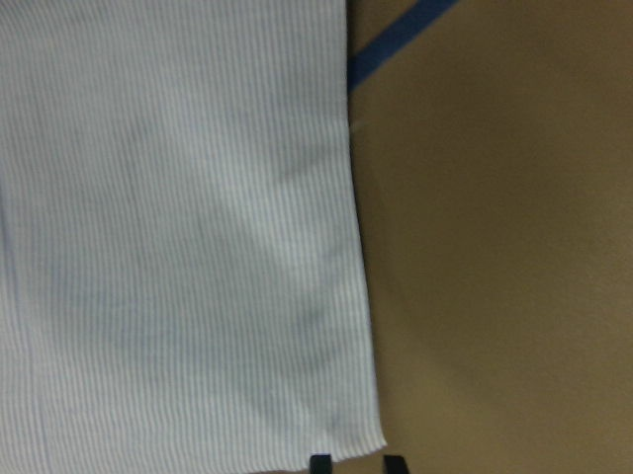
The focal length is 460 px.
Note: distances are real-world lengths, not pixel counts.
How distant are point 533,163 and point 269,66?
11.0 cm

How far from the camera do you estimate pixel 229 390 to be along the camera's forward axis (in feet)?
0.672

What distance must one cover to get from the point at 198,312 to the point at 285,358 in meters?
0.043

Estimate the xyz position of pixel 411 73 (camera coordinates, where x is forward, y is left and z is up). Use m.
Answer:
(0.178, -0.037, 0.063)

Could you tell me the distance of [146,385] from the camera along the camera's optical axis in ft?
0.684

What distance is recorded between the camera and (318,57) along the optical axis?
17.9 centimetres

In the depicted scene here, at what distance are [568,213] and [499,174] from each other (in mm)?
31

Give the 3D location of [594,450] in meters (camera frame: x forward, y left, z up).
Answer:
(0.193, -0.118, -0.092)

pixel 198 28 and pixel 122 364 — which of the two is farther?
pixel 122 364

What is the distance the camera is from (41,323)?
0.209 metres

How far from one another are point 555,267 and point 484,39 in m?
0.093

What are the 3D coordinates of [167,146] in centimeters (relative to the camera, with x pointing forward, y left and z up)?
(18.8, 6.2, 3.7)

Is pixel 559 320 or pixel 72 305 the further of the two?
pixel 72 305

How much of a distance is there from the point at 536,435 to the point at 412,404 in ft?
0.177

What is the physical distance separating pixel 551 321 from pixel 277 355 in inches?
4.52

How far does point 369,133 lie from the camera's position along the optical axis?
0.604 ft

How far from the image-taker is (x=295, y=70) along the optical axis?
180 millimetres

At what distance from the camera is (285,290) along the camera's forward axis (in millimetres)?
194

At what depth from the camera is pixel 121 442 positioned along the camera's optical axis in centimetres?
21.4

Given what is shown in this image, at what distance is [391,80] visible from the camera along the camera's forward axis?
0.180 meters

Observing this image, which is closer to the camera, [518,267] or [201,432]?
[518,267]
